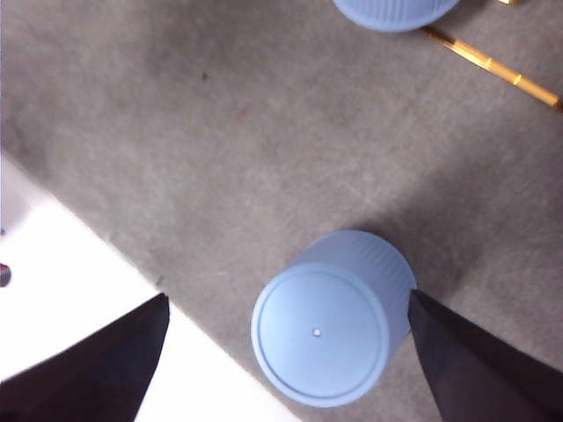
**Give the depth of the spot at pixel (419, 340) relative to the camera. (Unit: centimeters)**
I'd estimate 11.3 centimeters.

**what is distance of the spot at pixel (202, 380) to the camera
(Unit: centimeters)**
It's roughly 28.8 centimeters from the lens.

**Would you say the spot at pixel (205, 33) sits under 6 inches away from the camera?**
No.

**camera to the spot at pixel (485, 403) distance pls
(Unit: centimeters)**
8.3 centimeters or so.

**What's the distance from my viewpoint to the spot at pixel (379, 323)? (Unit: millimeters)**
The camera is 150 millimeters from the spot at pixel (379, 323).

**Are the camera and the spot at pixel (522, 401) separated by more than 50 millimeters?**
Yes.

